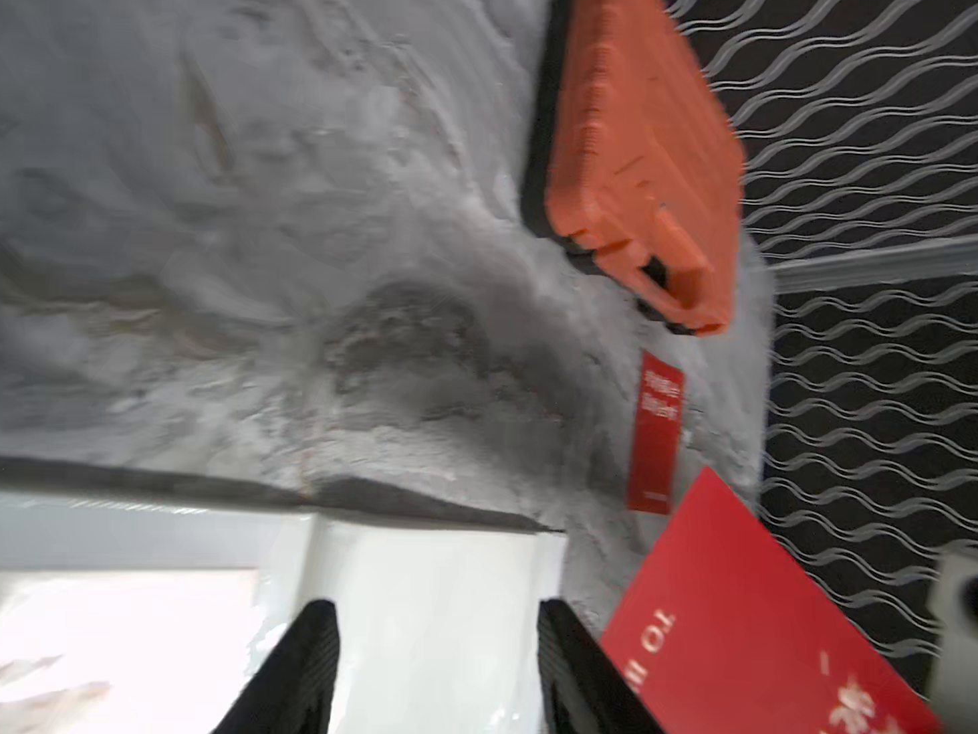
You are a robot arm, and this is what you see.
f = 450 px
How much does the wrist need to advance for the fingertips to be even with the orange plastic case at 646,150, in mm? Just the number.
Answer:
283
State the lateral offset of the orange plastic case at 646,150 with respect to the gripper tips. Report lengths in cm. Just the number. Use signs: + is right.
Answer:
14.2
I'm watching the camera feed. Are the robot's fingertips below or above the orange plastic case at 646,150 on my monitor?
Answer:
below
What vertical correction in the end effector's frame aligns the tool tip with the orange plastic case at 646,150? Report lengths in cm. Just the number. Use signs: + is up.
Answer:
7.8
